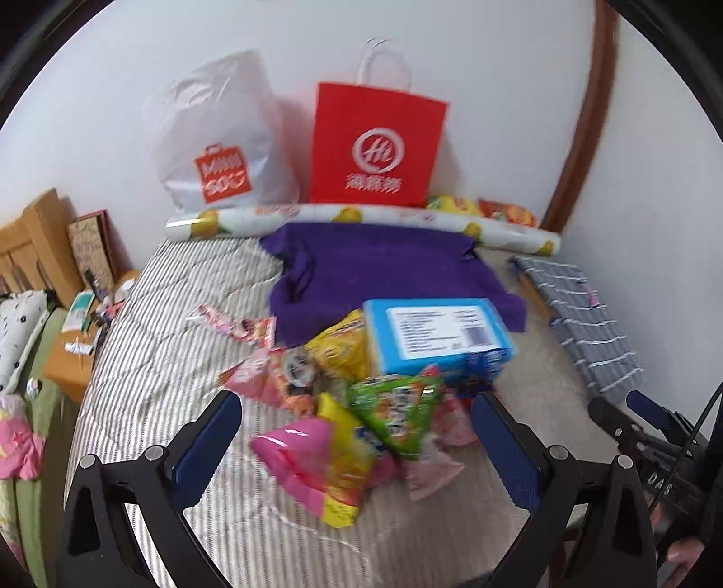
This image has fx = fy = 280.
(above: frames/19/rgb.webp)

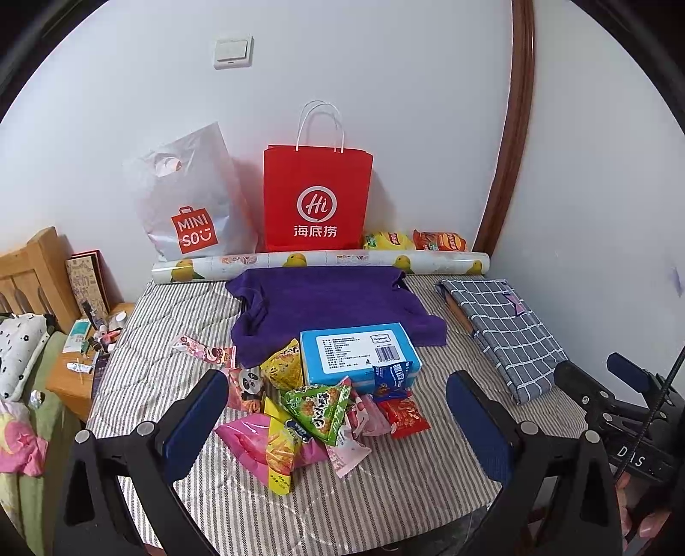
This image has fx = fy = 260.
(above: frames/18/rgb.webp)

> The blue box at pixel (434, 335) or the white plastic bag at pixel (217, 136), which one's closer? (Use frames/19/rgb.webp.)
The blue box
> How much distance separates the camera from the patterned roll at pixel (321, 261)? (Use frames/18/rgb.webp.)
56.0 centimetres
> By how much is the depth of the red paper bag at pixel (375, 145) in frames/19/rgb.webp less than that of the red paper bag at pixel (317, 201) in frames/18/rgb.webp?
12.1 centimetres
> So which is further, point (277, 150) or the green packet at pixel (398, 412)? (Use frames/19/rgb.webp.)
Point (277, 150)
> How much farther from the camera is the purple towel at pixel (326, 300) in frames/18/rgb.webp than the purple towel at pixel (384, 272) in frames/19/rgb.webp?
9.9 centimetres
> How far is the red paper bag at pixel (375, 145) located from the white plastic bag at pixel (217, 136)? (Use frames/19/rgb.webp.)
26.4 centimetres
